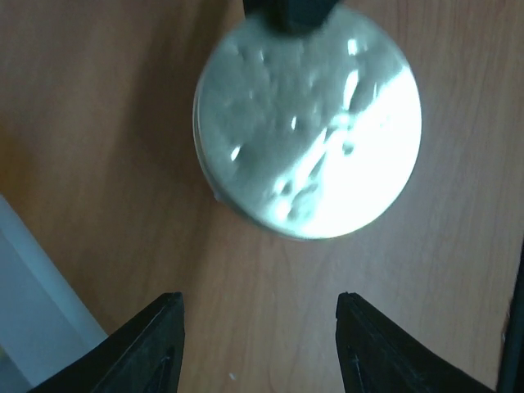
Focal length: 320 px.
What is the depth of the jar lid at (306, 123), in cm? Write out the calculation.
Real size ≈ 8.0 cm
Endpoints: (194, 132), (420, 115)
Apparent size = √((420 - 194)² + (132 - 115)²) = 227 px
Depth = focal length · real size / apparent size = 320 · 8.0 / 227 = 11.3 cm
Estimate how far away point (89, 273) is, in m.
0.16
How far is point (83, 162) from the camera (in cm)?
16.4
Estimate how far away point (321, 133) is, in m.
0.11
